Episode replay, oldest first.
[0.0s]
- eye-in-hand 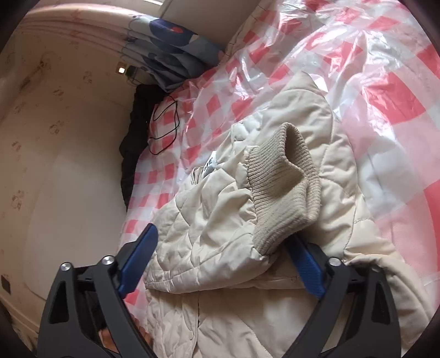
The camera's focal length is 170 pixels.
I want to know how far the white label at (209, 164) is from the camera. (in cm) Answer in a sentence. Its depth is about 35.6 cm.
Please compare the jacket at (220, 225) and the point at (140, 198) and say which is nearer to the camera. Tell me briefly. the jacket at (220, 225)
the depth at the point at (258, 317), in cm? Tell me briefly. Around 11.5 cm.
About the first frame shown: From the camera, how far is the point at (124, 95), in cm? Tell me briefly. 96.5 cm from the camera.
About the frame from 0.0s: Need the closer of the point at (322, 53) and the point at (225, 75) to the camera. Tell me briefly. The point at (322, 53).
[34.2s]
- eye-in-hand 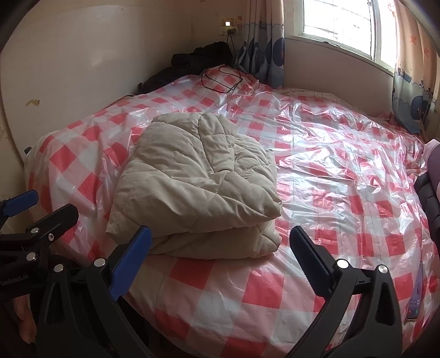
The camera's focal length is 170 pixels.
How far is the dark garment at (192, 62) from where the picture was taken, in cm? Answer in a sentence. Its depth is about 79.7 cm.
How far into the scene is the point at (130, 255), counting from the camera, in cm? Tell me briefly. 7.8 cm or so.
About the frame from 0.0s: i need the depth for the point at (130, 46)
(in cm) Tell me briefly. Roughly 55.1 cm from the viewpoint.
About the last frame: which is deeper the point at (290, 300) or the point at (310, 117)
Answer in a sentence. The point at (310, 117) lies farther out.
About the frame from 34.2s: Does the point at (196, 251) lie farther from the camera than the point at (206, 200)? yes
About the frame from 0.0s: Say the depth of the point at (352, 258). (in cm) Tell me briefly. Around 6.6 cm.
